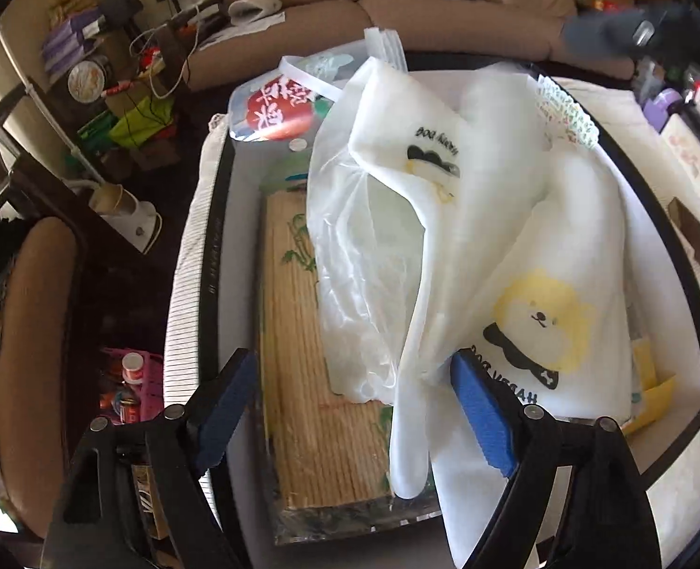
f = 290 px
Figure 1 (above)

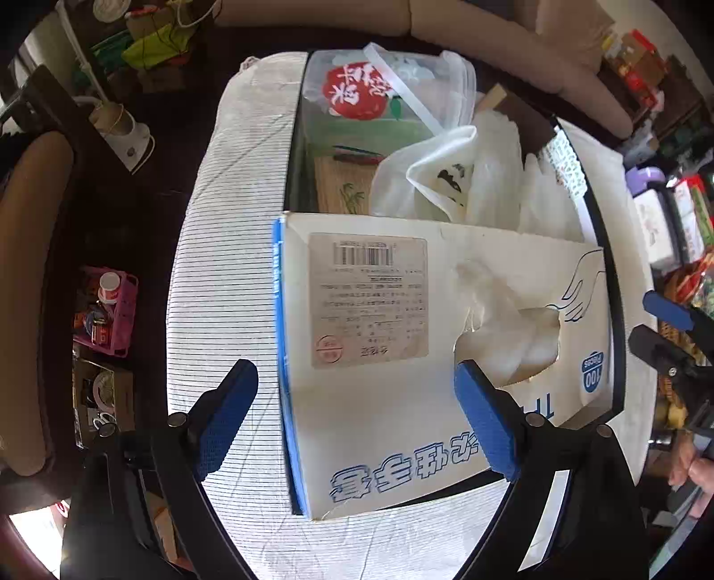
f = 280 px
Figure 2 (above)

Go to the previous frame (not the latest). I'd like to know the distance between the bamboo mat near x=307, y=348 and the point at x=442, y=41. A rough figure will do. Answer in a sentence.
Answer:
It comes to 943 mm.
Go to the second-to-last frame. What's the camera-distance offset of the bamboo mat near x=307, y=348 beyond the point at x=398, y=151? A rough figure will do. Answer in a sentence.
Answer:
I'd say 25 mm.
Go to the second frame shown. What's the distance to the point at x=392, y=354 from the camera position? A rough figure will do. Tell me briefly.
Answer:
Around 108 mm.
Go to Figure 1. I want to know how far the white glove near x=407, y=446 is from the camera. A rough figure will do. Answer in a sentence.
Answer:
The depth is 92 mm.
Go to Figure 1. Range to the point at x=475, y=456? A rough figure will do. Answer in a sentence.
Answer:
It's about 93 mm away.
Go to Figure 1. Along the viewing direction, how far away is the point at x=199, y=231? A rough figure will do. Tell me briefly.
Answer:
Roughly 284 mm from the viewpoint.
